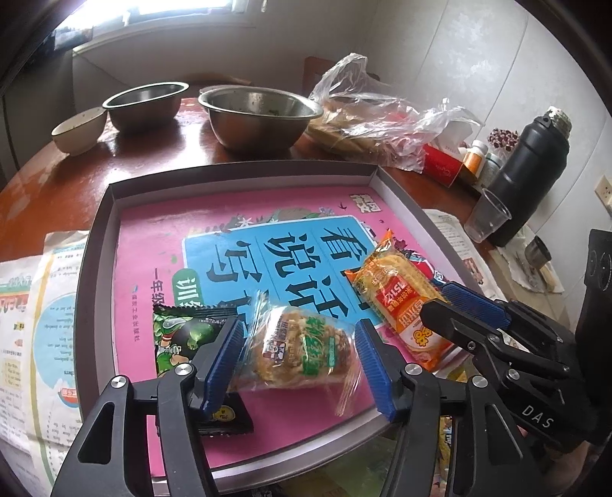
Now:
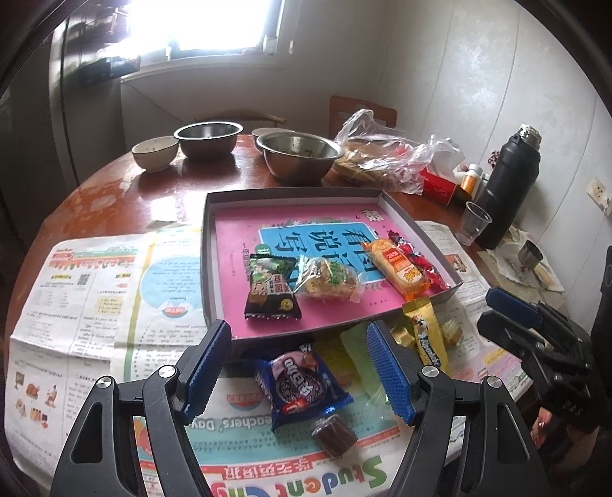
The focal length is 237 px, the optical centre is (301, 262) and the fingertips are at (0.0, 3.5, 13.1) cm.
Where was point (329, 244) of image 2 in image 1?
[301, 261]
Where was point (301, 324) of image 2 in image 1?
[254, 442]
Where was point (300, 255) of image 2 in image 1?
[249, 293]
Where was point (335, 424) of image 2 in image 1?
out of view
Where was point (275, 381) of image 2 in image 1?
out of view
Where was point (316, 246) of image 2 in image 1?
[278, 268]
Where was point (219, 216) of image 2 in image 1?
[127, 218]
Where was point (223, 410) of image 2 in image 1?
out of view
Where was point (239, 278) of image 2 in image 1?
[144, 346]
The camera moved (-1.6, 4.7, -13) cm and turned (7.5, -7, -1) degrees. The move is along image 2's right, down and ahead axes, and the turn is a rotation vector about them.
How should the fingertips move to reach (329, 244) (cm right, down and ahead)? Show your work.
In image 1: (301, 261)
Lens distortion: small
Corrected for the turn = (301, 261) rotated by (-7.5, 7, 1) degrees = (330, 293)
Shift in y = 293 - 244 = 49 px
Pixels from centre = 293 - 262 = 31 px
Depth = (focal length × move down - pixels from centre × move ahead) / shift = (237 × 4.7 - 31 × (-13)) / 49 = (1113.9 - (-403)) / 49 = 1516.9 / 49 = 31.0 cm
Right of the camera ≈ 3.8 cm
Down from the camera ≈ -2.3 cm
From the fingertips = (right, down, depth) - fingertips = (3.8, -2.3, 31.0) - (0.0, 3.5, 13.1) = (3.8, -5.8, 17.9) cm
Between the fingers? no
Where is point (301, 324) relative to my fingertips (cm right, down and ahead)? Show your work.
In image 1: (254, 442)
Lens distortion: too large to triangulate
Estimated depth ≈ 22.2 cm
Right of the camera ≈ 0.1 cm
Down from the camera ≈ 6.0 cm
From the fingertips = (right, down, depth) - fingertips = (0.1, 6.0, 22.2) - (0.0, 3.5, 13.1) = (0.1, 2.5, 9.1) cm
Between the fingers? no
